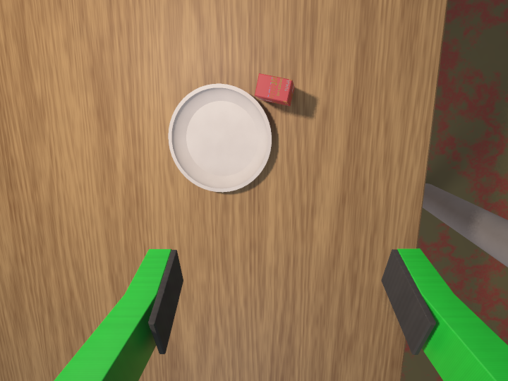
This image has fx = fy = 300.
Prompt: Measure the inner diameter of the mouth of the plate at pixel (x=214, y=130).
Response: 12.4 cm

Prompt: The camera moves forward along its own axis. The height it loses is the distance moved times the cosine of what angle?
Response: 15°

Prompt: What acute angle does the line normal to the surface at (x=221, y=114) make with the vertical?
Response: 0°

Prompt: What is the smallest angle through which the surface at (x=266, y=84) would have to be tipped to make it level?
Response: 0°

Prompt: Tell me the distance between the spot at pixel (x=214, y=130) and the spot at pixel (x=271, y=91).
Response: 10.6 cm

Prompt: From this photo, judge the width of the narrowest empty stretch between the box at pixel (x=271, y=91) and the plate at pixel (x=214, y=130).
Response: 0.5 cm

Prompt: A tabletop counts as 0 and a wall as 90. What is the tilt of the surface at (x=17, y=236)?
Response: 0°

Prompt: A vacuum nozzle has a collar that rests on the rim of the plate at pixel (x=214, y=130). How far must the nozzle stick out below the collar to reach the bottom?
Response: 1.3 cm

